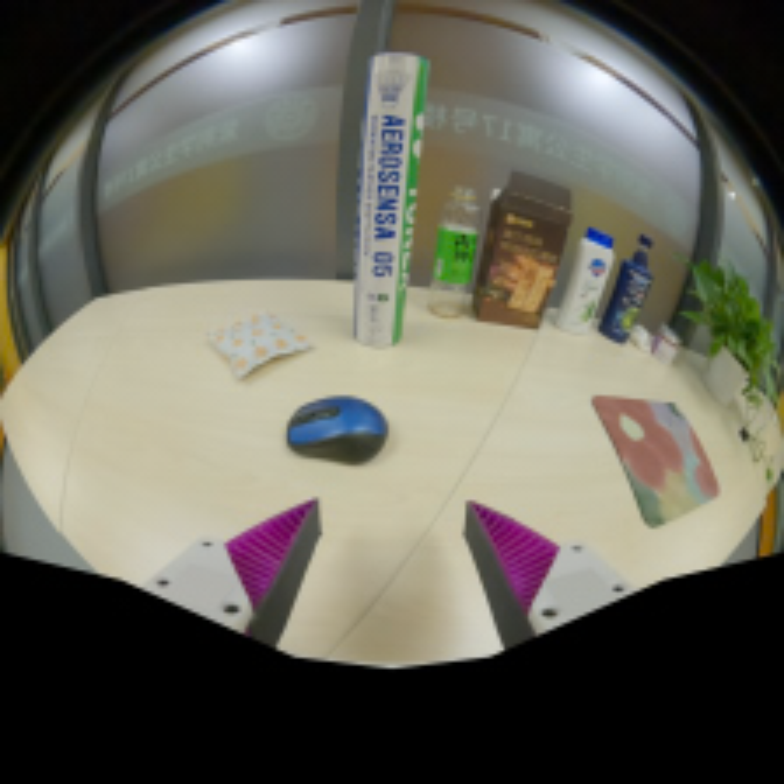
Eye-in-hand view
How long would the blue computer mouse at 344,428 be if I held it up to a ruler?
8.7 cm

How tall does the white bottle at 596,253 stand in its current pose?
18.5 cm

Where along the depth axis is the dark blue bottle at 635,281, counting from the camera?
40.8 cm

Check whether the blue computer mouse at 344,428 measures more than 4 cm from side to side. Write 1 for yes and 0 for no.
1

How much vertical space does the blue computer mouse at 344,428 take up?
3.7 cm

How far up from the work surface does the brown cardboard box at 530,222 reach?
23.8 cm

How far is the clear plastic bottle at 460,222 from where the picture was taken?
37.8 cm

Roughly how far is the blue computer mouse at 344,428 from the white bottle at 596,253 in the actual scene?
47.9 cm

